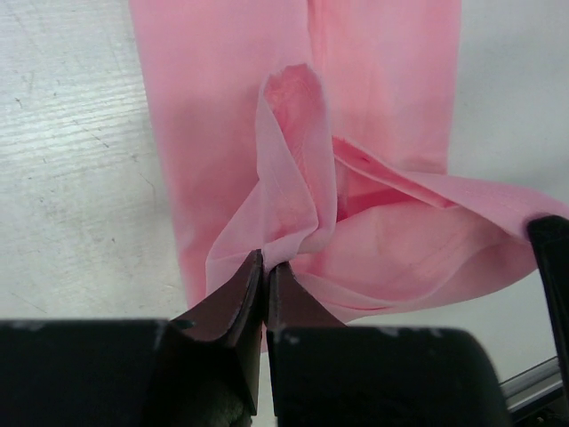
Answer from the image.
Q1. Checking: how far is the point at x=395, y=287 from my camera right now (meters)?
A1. roughly 0.206 m

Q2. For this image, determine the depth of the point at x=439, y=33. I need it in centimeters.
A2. roughly 25.1 cm

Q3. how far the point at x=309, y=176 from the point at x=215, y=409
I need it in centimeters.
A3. roughly 13.0 cm

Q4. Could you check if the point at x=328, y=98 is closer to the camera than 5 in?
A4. no

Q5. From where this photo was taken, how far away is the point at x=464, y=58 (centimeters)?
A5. roughly 26.3 cm

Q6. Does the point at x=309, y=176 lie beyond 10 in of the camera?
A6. no

